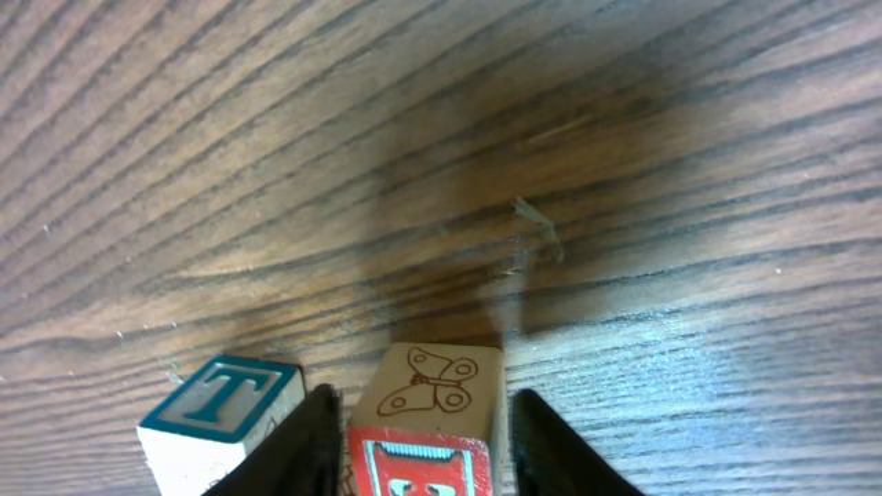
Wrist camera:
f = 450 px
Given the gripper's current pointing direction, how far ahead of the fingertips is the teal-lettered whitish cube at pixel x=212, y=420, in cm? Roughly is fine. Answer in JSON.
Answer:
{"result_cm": 1}
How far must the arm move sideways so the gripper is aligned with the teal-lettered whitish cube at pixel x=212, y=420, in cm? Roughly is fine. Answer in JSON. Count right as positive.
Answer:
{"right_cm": -6}
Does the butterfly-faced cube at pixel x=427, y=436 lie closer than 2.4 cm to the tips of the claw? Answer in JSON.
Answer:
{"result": true}
